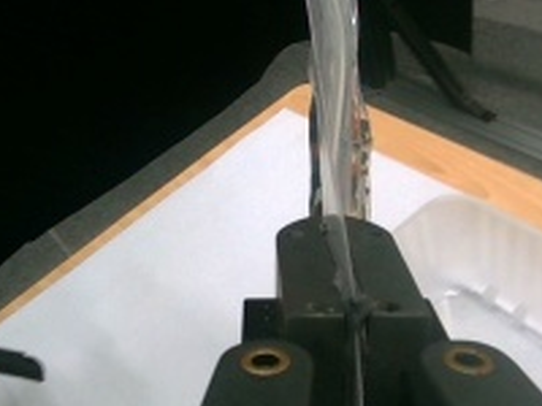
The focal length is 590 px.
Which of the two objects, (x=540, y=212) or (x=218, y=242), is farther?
(x=218, y=242)

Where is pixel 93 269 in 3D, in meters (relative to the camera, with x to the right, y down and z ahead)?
(-0.170, 0.064, 0.565)

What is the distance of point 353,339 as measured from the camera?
0.255 ft

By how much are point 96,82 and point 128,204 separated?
375mm

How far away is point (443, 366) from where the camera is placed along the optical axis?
2.65 inches

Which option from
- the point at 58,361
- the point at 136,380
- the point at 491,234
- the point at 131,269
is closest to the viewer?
the point at 491,234

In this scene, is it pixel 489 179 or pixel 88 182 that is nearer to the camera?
pixel 489 179

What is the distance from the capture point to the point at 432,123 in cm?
154.5

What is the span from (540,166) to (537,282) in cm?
108.1

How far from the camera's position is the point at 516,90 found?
5.075 feet

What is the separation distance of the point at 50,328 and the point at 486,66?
1461mm

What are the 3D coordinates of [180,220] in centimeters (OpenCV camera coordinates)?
(-8.9, 1.8, 57.9)

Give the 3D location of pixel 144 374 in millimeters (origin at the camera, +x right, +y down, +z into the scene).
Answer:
(-101, 138, 466)

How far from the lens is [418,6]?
1520 mm

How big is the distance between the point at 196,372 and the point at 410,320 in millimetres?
402

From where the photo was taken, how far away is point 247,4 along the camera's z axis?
1.515 m

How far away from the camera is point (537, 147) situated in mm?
1394

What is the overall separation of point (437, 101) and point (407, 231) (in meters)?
1.303

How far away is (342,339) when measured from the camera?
78mm

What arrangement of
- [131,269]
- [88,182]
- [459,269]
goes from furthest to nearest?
[88,182] > [131,269] > [459,269]

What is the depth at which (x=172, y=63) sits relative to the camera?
146.3cm

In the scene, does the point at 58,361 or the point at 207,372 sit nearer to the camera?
the point at 207,372

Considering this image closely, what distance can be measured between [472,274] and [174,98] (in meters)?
1.203
